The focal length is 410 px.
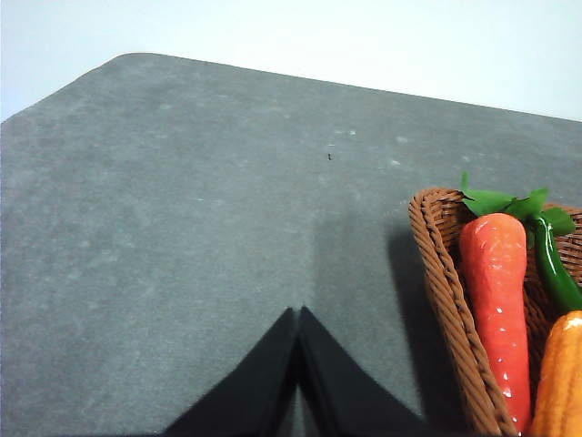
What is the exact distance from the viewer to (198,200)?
37.4cm

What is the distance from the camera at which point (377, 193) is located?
1.414 feet

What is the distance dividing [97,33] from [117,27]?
38 millimetres

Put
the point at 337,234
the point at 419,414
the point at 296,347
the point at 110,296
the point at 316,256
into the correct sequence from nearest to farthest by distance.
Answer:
the point at 296,347 < the point at 419,414 < the point at 110,296 < the point at 316,256 < the point at 337,234

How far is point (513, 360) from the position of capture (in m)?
0.222

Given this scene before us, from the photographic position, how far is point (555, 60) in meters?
0.685

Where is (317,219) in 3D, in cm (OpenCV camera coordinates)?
(1.4, 0.2, 37.8)

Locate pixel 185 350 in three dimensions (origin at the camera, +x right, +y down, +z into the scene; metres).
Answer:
(-0.069, 0.079, 0.247)

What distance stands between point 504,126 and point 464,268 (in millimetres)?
469

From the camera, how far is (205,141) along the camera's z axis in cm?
47.1

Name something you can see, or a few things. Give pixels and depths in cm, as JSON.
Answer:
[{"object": "green pepper", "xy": [549, 268], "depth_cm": 28.8}]

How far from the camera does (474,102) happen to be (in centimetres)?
73.2

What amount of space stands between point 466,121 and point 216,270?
0.513m

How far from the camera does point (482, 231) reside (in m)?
0.273

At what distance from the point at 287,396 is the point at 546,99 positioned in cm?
79.5

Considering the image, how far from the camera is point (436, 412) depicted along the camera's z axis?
0.236 meters

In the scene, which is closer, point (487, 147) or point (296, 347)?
point (296, 347)

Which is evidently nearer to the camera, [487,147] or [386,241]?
[386,241]
